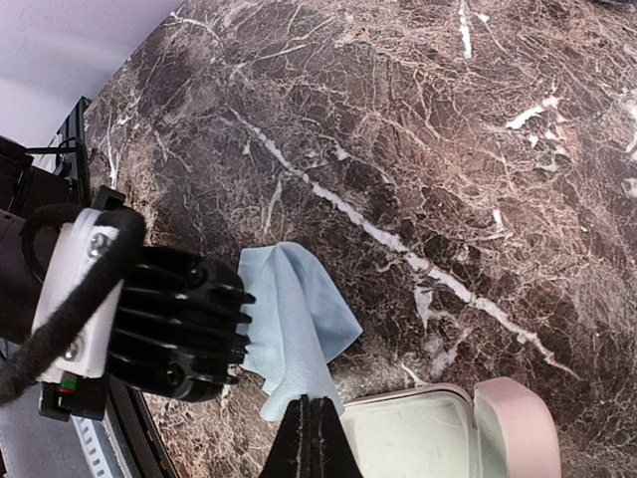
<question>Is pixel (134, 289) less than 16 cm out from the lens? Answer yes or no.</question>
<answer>Yes.</answer>
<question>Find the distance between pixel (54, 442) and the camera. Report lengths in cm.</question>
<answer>That's 26.3 cm.</answer>
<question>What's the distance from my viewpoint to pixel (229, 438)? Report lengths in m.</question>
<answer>Somewhere near 0.181 m.</answer>
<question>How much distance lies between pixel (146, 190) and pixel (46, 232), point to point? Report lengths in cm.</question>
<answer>That's roughly 15.9 cm.</answer>
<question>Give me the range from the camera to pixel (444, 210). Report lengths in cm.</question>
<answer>Roughly 16.2 cm from the viewpoint.</answer>
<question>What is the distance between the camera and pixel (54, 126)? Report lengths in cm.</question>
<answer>44.1 cm from the camera.</answer>
